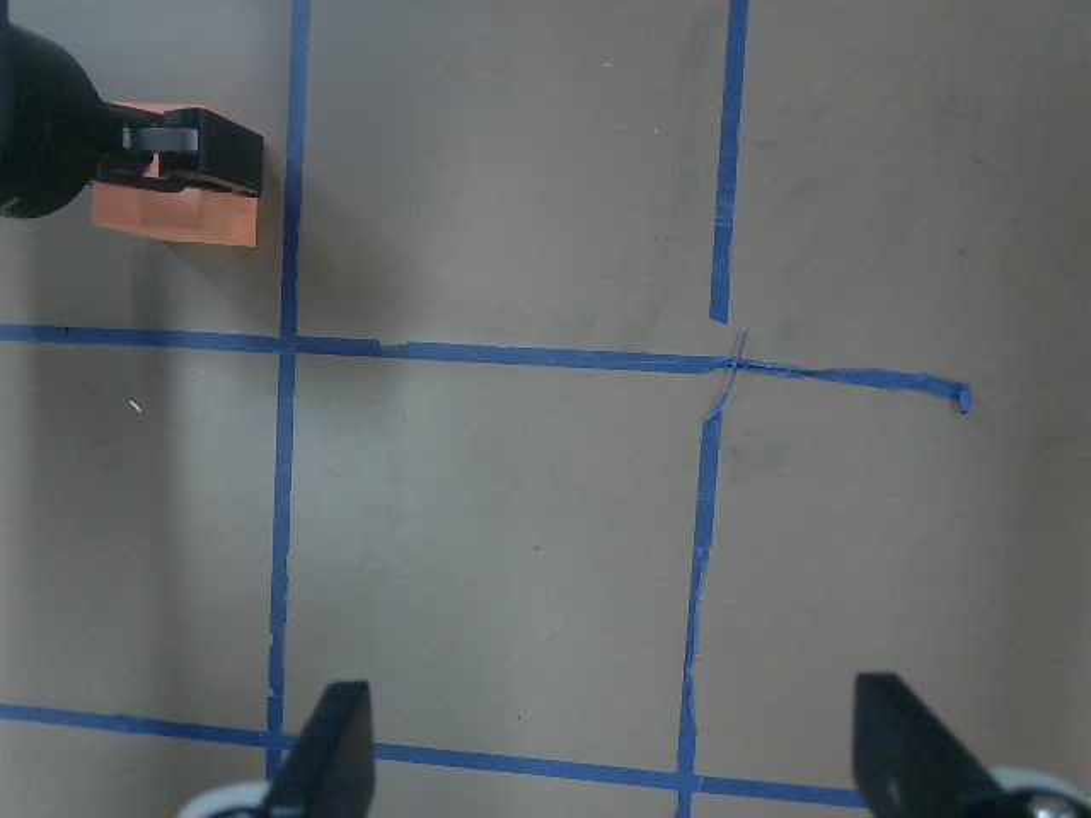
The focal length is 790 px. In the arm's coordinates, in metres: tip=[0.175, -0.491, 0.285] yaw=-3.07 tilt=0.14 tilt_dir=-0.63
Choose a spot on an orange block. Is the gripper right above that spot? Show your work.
Orange block: pixel (207, 217)
Going straight down, the gripper lands at: (626, 508)
Error right in the picture ≈ -0.217 m
Error up in the picture ≈ 0.161 m
Picture right, in the arm's axes = (cos(yaw), sin(yaw)) = (cos(-3.07), sin(-3.07)) = (-0.997, -0.072)
Picture up, in the arm's axes = (-sin(yaw), cos(yaw)) = (0.072, -0.997)
Move = error right × picture right + error up × picture up = -0.217 × (-0.997, -0.072) + 0.161 × (0.072, -0.997) = (0.228, -0.145) m
Target = tip + move = (0.175, -0.491) + (0.228, -0.145) = (0.403, -0.636) m
Length of the move = √(0.228² + (-0.145)²) = 0.270 m
Lined up (within 0.02 m)? 0.270 ≥ 0.02, so no
